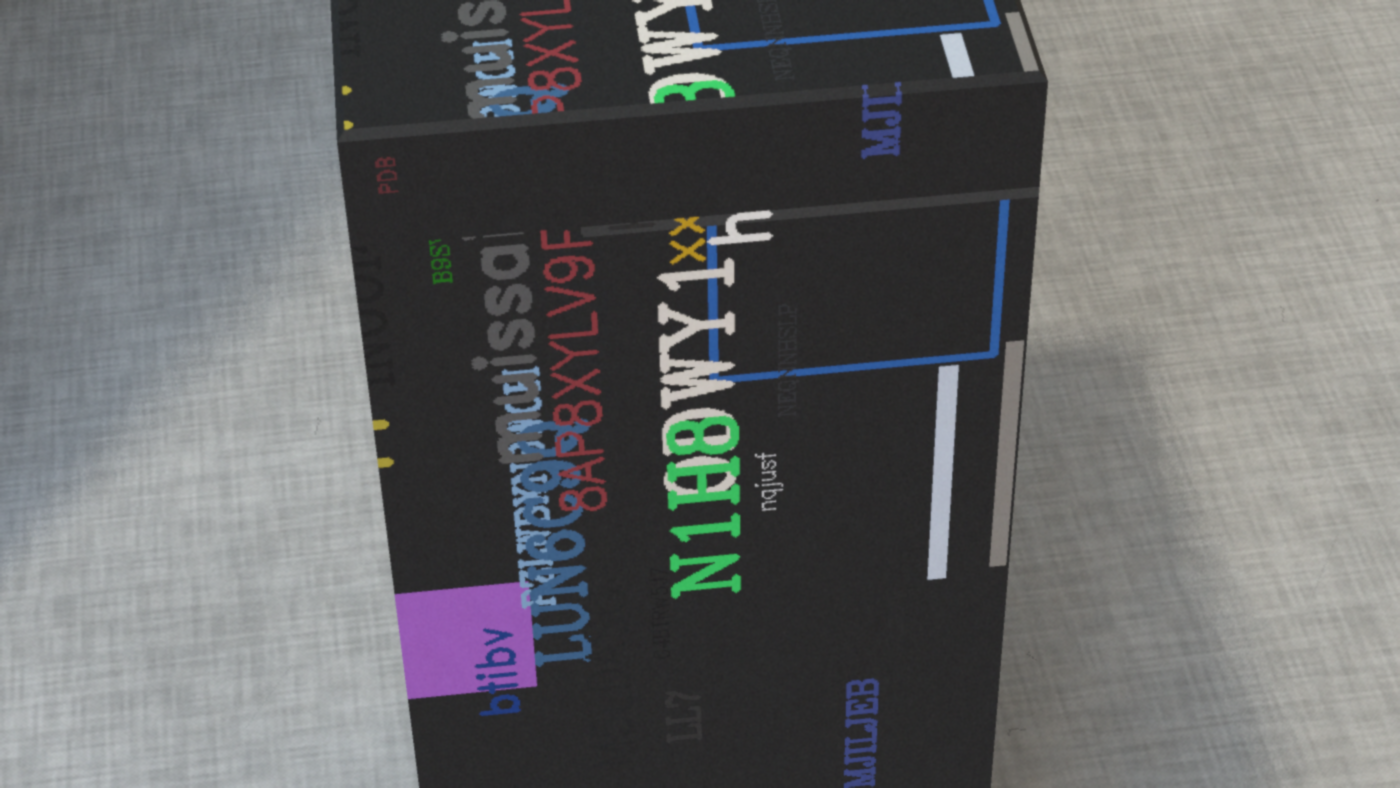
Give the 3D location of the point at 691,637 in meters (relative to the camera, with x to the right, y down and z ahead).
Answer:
(-0.001, 0.026, 0.319)

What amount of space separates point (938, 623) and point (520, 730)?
4.8cm

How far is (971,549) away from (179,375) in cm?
23.3

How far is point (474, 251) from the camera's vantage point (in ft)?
0.913

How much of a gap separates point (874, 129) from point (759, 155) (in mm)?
11

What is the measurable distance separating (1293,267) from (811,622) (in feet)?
0.772

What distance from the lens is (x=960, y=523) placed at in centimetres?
31.2

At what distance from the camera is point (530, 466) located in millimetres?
298

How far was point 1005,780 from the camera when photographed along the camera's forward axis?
44.4 centimetres

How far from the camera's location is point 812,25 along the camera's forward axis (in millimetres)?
278

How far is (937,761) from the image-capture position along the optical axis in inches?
13.32

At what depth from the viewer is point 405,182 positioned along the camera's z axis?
27.2 cm

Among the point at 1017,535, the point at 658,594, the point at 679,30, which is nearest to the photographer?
the point at 679,30

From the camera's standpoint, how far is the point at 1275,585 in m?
0.473

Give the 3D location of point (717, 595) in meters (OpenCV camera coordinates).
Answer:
(0.002, 0.022, 0.315)

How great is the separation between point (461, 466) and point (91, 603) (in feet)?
0.635

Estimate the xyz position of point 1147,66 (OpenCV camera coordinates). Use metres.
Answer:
(0.087, -0.064, 0.574)

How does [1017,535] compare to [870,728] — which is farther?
[1017,535]

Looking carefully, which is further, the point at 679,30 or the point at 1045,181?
the point at 1045,181

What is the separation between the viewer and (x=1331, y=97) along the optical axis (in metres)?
0.566

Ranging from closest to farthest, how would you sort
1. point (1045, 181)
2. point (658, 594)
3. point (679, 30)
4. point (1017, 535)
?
1. point (679, 30)
2. point (658, 594)
3. point (1017, 535)
4. point (1045, 181)
